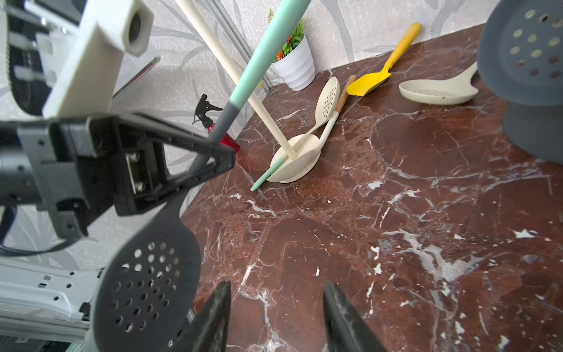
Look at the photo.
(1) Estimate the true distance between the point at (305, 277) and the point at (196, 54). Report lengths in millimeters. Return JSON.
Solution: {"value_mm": 752}
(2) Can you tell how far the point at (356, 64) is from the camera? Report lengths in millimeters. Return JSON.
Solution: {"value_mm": 553}
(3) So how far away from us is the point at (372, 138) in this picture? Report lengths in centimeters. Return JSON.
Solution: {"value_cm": 37.6}
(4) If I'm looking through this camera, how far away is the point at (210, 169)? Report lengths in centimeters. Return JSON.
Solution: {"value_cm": 16.0}
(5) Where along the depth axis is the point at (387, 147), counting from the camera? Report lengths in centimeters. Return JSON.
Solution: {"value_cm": 34.7}
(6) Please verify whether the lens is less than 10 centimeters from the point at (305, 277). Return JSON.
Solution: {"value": false}
